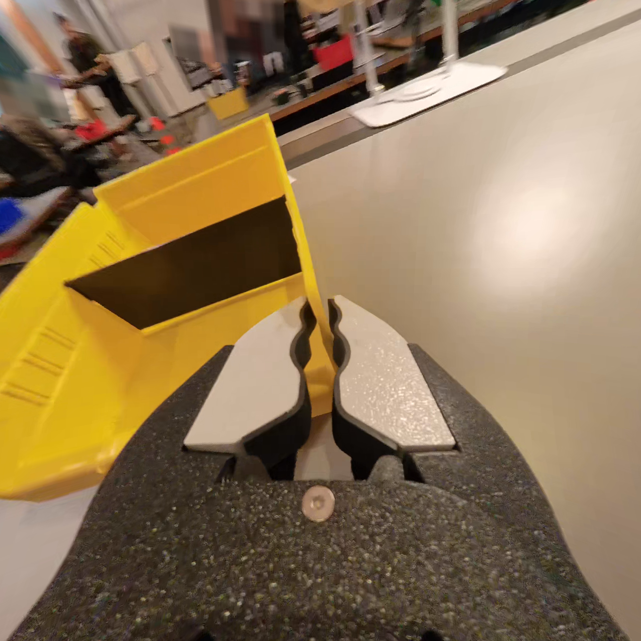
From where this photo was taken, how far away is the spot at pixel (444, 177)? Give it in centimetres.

Around 30.9 cm.

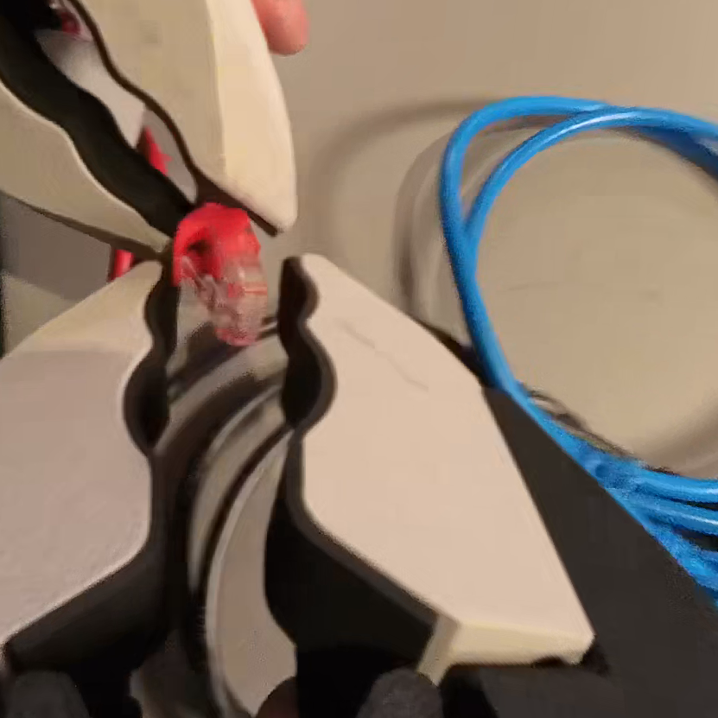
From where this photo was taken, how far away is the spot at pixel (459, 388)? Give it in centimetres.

Around 9.9 cm.

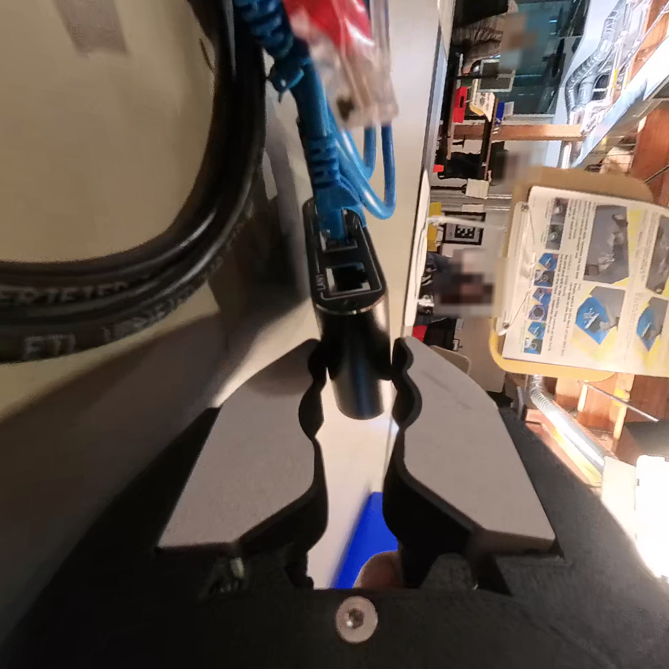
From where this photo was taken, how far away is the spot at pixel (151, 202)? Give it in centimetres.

Around 8.5 cm.

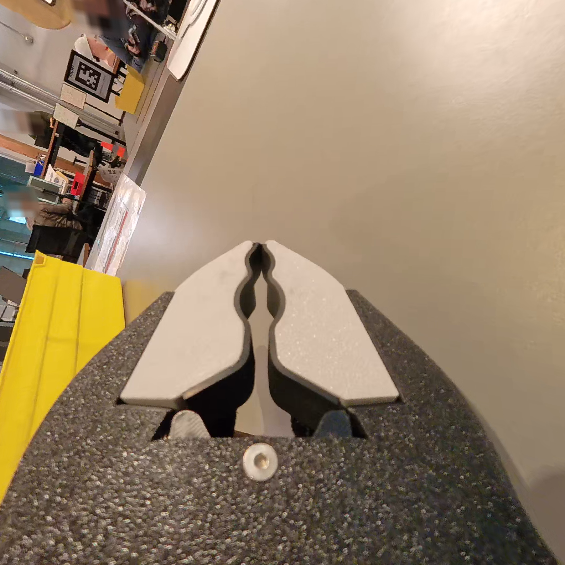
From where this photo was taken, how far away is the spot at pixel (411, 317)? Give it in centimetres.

Around 10.7 cm.

